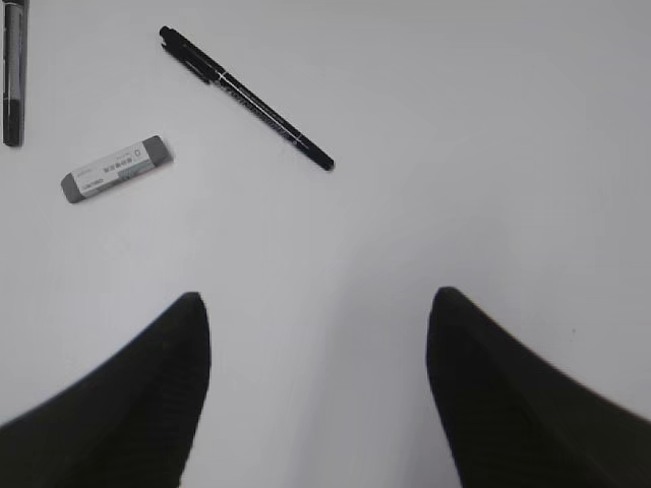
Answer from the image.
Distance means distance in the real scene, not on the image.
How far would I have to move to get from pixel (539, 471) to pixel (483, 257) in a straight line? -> 26.8 cm
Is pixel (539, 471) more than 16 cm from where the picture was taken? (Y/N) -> N
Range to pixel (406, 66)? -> 33.9 cm
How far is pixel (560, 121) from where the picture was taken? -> 34.5 cm
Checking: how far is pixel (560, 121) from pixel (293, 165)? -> 18.6 cm
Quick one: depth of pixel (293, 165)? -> 32.0 cm
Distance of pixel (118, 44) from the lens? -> 32.0 cm
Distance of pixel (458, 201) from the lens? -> 32.8 cm
